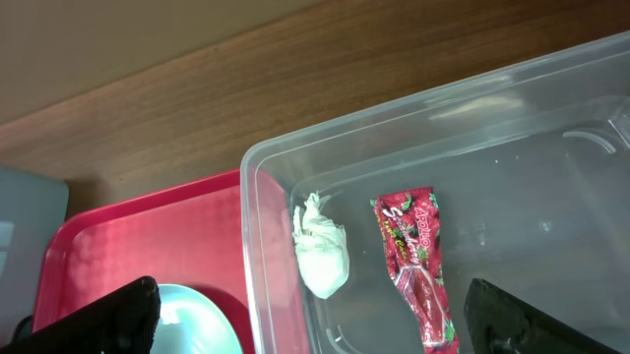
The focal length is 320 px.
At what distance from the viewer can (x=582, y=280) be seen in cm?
24.3

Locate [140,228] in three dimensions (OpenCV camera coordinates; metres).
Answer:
(-0.197, 0.060, 0.364)

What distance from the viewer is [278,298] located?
22.3 centimetres

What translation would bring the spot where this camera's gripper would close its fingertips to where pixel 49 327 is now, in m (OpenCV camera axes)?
(-0.052, -0.005, -0.032)

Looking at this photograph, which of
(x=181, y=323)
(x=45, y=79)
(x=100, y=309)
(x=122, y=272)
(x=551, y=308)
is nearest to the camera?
(x=100, y=309)

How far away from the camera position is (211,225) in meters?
0.341

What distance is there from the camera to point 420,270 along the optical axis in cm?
26.0

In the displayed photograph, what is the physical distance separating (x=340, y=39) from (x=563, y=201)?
0.291m

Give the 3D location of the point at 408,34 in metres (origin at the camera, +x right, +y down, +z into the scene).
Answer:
(0.113, -0.166, 0.373)

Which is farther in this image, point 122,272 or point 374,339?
point 122,272

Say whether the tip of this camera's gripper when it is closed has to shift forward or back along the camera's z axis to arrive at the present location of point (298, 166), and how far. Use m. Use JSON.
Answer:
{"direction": "forward", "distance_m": 0.183}

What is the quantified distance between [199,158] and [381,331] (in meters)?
0.273

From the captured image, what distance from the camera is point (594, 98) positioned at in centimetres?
26.1

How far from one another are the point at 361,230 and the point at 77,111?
462 millimetres

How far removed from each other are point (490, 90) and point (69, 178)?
502 mm

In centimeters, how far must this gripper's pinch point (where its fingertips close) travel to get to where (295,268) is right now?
19.5

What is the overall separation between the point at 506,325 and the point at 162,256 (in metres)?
0.343

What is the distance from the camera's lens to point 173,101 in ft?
1.415

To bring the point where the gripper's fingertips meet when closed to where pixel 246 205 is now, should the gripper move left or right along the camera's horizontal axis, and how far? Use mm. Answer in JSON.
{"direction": "left", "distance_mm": 46}

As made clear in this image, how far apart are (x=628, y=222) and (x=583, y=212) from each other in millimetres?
29

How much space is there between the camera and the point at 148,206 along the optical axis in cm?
36.6

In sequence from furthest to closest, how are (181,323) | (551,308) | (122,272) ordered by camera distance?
1. (122,272)
2. (181,323)
3. (551,308)

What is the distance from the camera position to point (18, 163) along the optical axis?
46.8cm

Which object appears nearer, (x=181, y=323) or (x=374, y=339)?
(x=374, y=339)

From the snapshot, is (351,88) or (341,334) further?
(351,88)

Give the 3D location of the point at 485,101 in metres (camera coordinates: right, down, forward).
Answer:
(0.127, -0.054, 0.232)

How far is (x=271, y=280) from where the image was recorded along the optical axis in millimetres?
220
